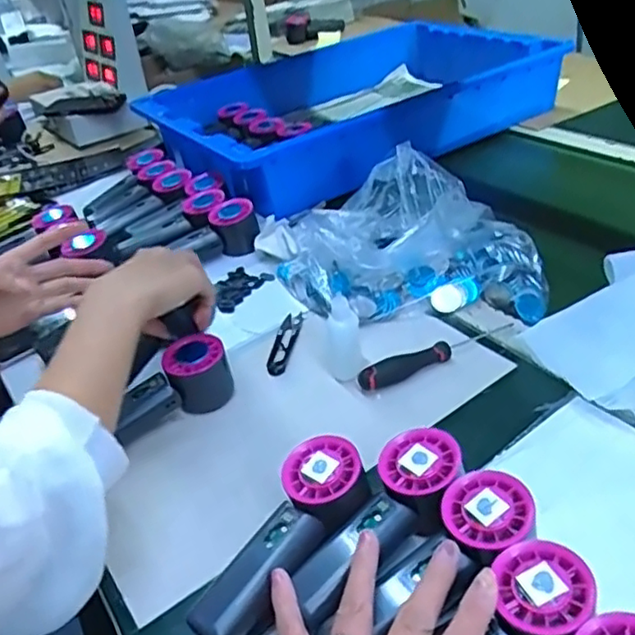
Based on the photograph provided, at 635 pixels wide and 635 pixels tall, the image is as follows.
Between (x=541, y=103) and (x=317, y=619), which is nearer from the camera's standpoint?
(x=317, y=619)

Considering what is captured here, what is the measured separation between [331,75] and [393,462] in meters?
1.03

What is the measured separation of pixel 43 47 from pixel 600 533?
2194 millimetres

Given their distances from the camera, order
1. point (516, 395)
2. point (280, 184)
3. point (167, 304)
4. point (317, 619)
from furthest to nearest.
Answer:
point (280, 184) > point (516, 395) > point (167, 304) > point (317, 619)

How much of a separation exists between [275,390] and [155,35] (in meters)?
1.46

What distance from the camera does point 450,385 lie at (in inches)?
22.99

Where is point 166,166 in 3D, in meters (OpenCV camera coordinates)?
(-0.230, -0.229, 0.986)

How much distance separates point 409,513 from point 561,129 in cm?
84.9

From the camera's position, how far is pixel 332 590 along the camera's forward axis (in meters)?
0.41

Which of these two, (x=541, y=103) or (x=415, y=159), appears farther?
(x=541, y=103)

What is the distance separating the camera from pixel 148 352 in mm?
607

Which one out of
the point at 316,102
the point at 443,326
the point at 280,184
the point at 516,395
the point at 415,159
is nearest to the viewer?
the point at 516,395

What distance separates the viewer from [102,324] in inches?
18.46

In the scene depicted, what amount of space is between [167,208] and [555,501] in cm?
64.2

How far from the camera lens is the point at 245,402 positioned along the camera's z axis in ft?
2.00

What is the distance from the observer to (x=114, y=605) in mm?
454

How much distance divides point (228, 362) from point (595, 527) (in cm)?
35.3

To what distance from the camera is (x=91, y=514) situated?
0.40 m

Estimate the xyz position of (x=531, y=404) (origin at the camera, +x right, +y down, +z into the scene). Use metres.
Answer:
(0.182, 0.074, 0.551)

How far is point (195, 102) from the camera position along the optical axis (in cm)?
113.7

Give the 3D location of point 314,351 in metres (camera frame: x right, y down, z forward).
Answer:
(-0.003, 0.034, 0.648)

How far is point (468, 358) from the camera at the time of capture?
23.85 inches
